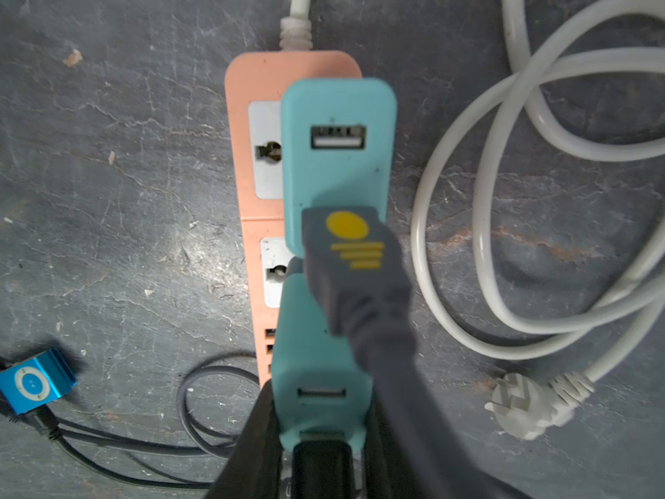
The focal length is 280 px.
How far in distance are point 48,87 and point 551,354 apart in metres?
0.314

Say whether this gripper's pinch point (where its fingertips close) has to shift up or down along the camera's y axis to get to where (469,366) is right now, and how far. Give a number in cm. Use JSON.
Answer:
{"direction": "down", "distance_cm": 2.6}

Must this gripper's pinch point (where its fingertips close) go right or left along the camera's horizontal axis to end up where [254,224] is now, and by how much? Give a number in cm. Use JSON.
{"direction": "left", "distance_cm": 2.8}

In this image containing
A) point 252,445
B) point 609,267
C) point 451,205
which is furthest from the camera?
point 609,267

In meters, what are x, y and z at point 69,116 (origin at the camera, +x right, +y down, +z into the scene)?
(-0.122, -0.057, 0.119)

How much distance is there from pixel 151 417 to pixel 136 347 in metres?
0.063

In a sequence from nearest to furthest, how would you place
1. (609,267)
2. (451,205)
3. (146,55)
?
(146,55) → (451,205) → (609,267)

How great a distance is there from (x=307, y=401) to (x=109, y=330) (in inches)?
6.53

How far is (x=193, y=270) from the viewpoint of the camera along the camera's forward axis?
6.11 inches

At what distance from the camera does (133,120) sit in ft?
0.401

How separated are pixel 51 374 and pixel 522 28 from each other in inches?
11.80

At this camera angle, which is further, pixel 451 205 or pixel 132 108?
pixel 451 205

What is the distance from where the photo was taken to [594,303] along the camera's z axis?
18.3cm

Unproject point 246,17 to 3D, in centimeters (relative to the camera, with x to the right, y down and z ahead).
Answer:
(-3.6, -9.0, 11.1)

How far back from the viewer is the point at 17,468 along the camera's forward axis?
0.214m

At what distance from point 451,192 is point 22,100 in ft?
0.680

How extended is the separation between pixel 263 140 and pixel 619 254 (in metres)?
0.204

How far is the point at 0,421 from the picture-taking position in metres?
0.193

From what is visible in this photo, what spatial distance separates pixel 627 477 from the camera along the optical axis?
10.47 inches

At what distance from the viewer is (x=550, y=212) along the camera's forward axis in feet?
0.514

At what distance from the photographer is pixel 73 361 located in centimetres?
17.5

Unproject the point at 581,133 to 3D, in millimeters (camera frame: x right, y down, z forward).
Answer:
(119, -52, 141)

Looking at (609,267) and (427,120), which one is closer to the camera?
(427,120)

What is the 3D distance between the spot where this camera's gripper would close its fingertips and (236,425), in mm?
152

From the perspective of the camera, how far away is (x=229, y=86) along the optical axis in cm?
9.5

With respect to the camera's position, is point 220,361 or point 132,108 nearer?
point 132,108

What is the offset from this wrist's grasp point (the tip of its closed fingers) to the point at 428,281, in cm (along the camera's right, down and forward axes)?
(5.9, -3.2, 6.5)
